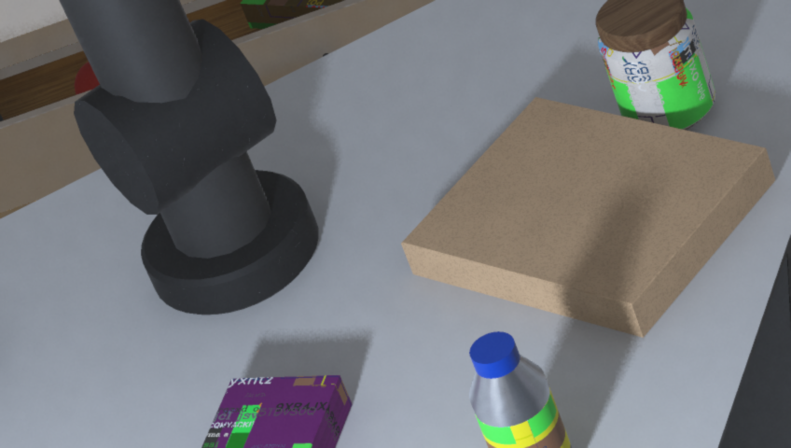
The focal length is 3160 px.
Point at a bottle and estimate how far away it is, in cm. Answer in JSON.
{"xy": [513, 397], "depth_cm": 201.0}
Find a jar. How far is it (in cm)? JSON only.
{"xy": [655, 62], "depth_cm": 226.6}
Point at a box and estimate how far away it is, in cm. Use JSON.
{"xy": [589, 215], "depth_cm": 221.9}
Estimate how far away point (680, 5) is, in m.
2.271
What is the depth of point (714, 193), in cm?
219.5
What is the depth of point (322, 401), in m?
2.154
